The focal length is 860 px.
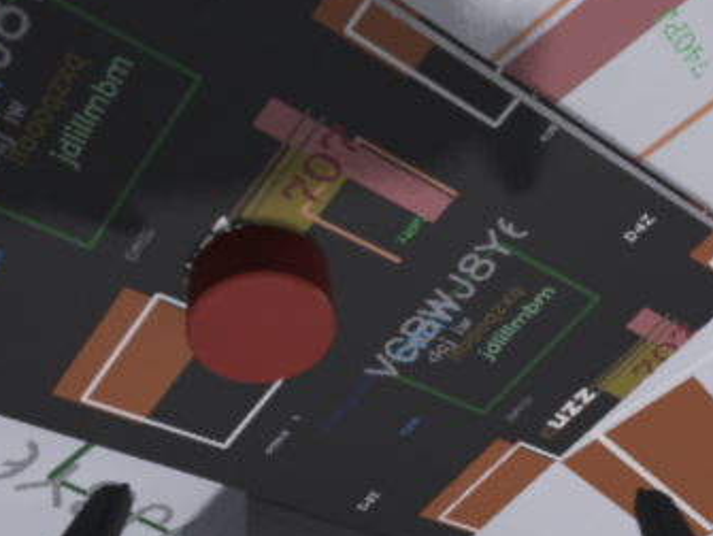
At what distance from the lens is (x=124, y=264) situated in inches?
8.44

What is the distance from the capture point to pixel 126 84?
186 millimetres

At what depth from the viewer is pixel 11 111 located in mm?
187

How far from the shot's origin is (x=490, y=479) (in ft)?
0.934

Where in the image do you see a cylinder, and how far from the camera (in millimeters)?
(258, 305), 201 millimeters

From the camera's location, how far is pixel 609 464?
0.317m

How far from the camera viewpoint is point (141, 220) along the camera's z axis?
20.7 cm

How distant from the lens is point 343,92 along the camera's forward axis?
0.192 meters

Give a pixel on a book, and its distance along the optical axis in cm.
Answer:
[194,113], 19.2 cm
